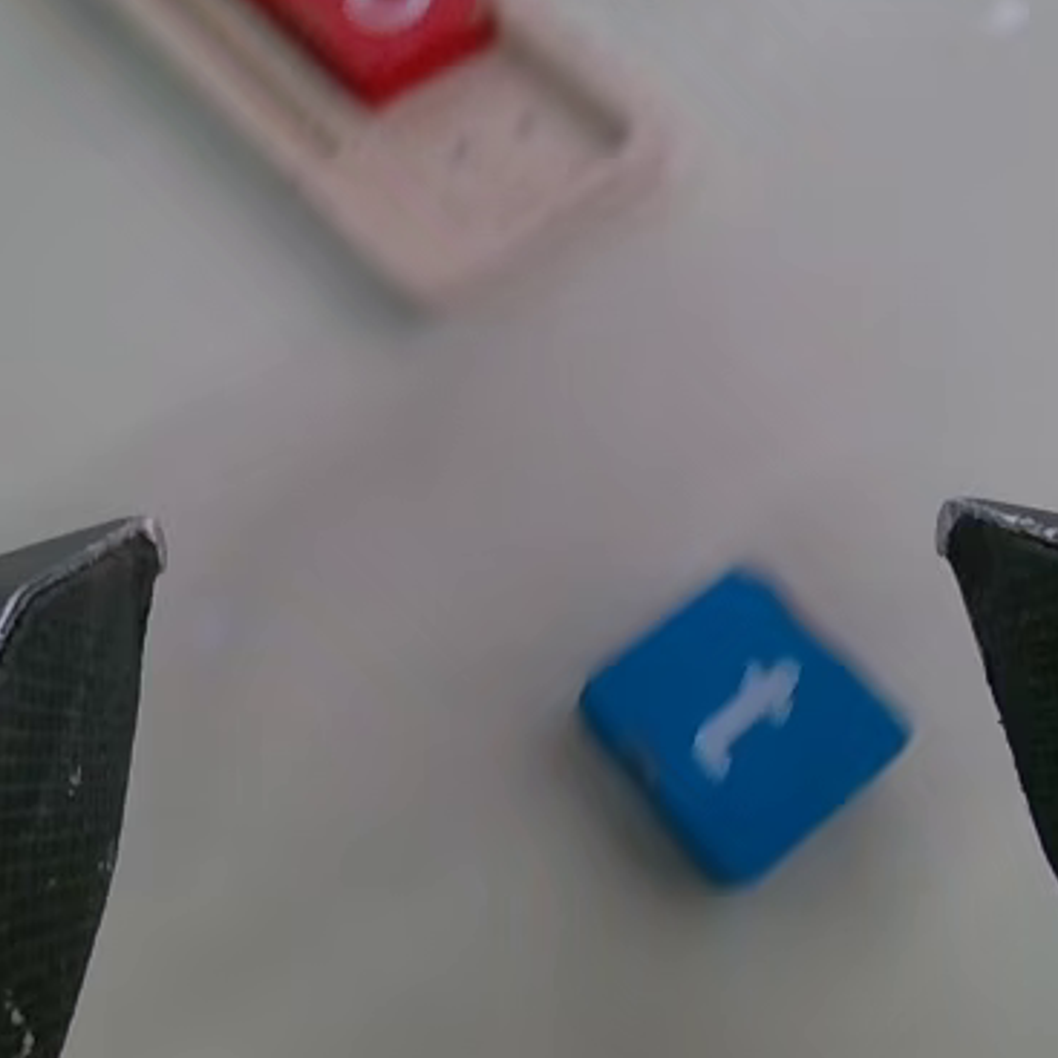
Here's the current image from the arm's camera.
What does the blue tile measure across? Answer in a sentence.
=> A gripper closing on the blue tile needs an opening of about 27 millimetres.
Estimate depth: the blue tile. Answer in a sentence.
=> The estimated depth of the blue tile from the camera is 130 millimetres.
